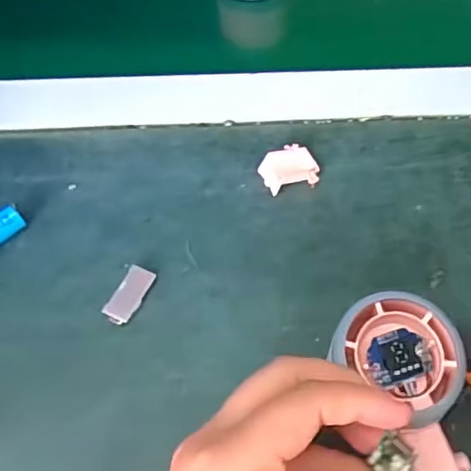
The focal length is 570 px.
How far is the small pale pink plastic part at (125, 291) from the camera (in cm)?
30.6
